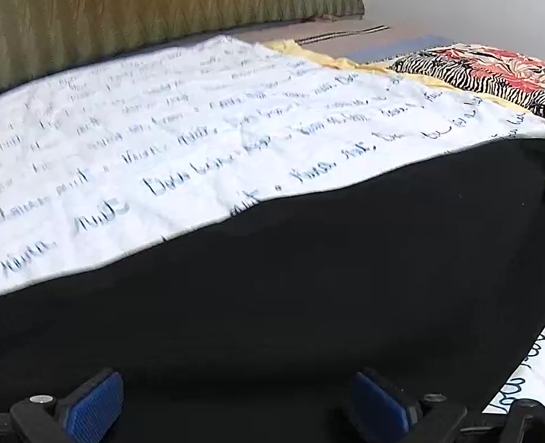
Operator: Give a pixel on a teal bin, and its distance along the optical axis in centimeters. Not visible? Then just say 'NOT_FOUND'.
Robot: NOT_FOUND
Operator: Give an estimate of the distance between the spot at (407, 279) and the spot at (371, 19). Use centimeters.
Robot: 212.6
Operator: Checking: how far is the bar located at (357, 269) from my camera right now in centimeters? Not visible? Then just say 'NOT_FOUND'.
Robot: NOT_FOUND
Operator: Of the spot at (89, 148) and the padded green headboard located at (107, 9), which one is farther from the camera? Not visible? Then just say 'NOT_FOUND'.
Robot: padded green headboard located at (107, 9)
